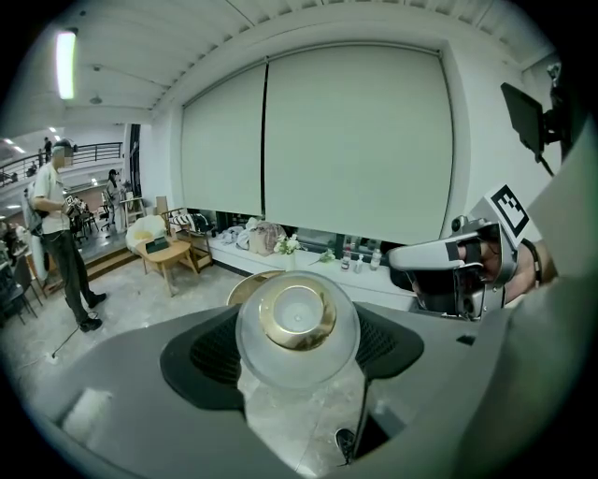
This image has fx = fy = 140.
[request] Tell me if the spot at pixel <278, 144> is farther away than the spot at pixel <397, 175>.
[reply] Yes
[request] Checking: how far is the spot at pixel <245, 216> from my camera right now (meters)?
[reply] Around 2.31 m
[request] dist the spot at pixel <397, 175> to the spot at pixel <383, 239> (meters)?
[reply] Around 0.57 m
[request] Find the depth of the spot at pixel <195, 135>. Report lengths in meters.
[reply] Around 1.60 m
